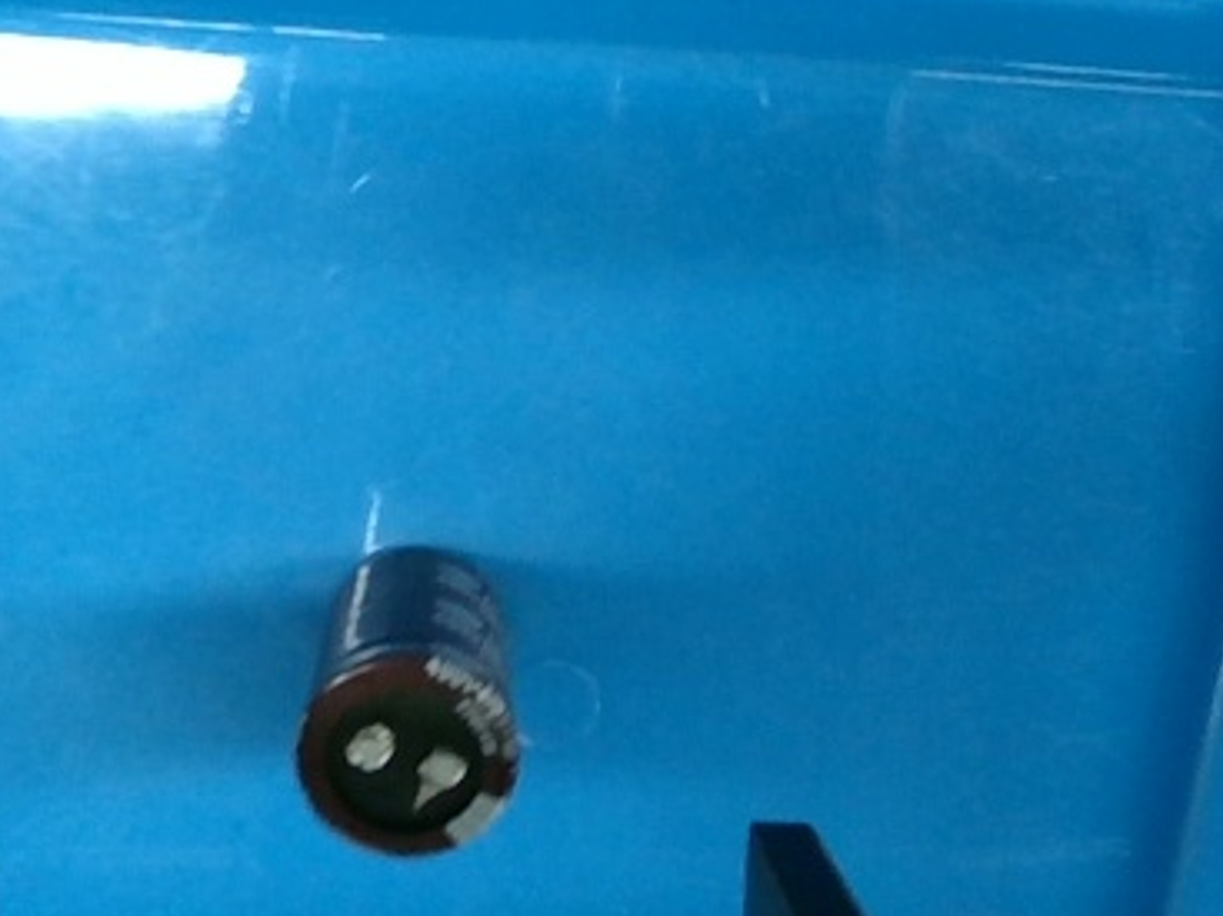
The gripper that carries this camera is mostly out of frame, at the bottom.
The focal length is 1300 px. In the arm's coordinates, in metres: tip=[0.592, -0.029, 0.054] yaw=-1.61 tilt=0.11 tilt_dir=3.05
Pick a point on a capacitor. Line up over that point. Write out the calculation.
Capacitor: at (411, 727)
Where the gripper would land: (372, 843)
Offset right in the image ≈ 0.005 m
Offset up in the image ≈ 0.018 m
Image right, in the arm's axes = (cos(yaw), sin(yaw)) = (cos(-1.61), sin(-1.61)) = (-0.039, -0.999)
Image up, in the arm's axes = (-sin(yaw), cos(yaw)) = (0.999, -0.039)
Move = offset right × image right + offset up × image up = 0.005 × (-0.039, -0.999) + 0.018 × (0.999, -0.039) = (0.018, -0.006) m
Target = tip + move = (0.592, -0.029) + (0.018, -0.006) = (0.610, -0.035) m
Distance to move = √(0.018² + (-0.006)²) = 0.019 m
Lined up to begin with (within 0.02 m)? 0.019 < 0.02, so yes
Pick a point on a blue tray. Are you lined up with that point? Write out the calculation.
Blue tray: at (921, 304)
Where the gripper would land: (372, 843)
Offset right in the image ≈ 0.087 m
Offset up in the image ≈ 0.067 m
Image right, in the arm's axes = (cos(yaw), sin(yaw)) = (cos(-1.61), sin(-1.61)) = (-0.039, -0.999)
Image up, in the arm's axes = (-sin(yaw), cos(yaw)) = (0.999, -0.039)
Move = offset right × image right + offset up × image up = 0.087 × (-0.039, -0.999) + 0.067 × (0.999, -0.039) = (0.064, -0.090) m
Target = tip + move = (0.592, -0.029) + (0.064, -0.090) = (0.656, -0.119) m
Distance to move = √(0.064² + (-0.090)²) = 0.110 m
Lined up (within 0.02 m)? 0.110 ≥ 0.02, so no
